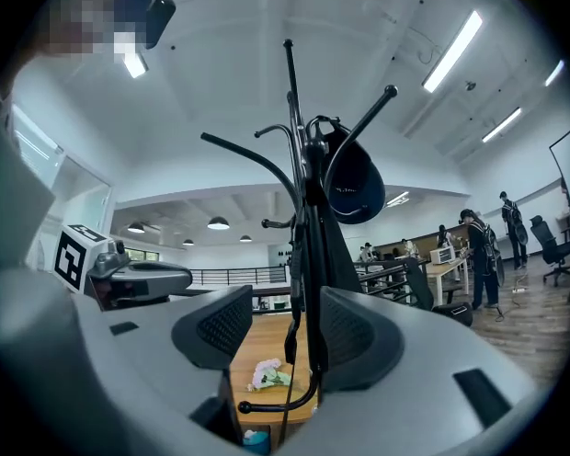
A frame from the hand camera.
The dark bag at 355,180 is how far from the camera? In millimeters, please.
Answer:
The camera is 302mm from the dark bag at 355,180.
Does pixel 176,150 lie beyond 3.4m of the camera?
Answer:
no
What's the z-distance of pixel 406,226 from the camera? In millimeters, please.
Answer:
It's about 3967mm away.
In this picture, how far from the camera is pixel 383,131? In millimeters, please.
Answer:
Depth: 1935mm.
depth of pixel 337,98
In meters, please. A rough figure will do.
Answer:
Looks like 1.68m.
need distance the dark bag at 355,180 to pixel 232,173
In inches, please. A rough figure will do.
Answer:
Estimated: 63in.
